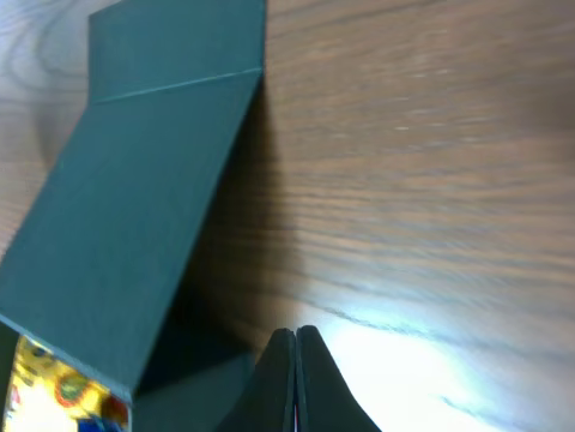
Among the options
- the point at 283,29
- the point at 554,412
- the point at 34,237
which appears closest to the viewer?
the point at 554,412

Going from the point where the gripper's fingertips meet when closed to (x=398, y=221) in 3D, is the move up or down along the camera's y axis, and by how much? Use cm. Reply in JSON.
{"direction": "up", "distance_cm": 3.2}

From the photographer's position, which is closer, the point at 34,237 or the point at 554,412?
the point at 554,412

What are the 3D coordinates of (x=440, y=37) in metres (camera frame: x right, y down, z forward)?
(0.066, -0.077, 0.166)

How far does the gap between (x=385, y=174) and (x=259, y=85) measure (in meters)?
0.095

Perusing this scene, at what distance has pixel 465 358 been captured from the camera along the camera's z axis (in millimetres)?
164

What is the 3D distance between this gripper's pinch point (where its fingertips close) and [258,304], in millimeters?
139

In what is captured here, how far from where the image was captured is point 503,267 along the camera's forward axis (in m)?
0.155

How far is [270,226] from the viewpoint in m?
0.225

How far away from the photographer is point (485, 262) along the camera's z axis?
0.520 feet

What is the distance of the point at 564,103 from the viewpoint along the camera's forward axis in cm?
14.1

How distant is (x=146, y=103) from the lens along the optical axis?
10.99 inches

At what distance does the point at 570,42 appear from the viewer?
0.457ft

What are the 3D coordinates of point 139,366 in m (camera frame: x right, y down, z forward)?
(-0.066, 0.067, 0.174)

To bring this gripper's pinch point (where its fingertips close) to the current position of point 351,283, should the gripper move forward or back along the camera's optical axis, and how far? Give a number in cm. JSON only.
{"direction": "forward", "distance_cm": 10.0}

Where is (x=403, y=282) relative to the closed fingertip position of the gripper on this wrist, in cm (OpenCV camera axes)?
(5.3, -0.4, 8.4)

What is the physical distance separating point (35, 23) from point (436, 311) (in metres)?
0.472

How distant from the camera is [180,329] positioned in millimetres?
256

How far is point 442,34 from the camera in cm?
16.6

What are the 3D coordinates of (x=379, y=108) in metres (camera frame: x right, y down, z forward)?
(0.043, -0.051, 0.184)

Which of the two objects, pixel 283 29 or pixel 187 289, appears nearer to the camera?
pixel 283 29

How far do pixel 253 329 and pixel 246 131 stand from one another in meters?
0.119

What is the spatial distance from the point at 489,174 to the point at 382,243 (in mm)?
55

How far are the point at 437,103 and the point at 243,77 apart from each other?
0.115m

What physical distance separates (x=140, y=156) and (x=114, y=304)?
9.8 cm

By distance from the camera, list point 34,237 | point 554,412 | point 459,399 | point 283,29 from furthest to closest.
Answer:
point 34,237
point 283,29
point 459,399
point 554,412

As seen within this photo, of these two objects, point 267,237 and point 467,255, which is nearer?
point 467,255
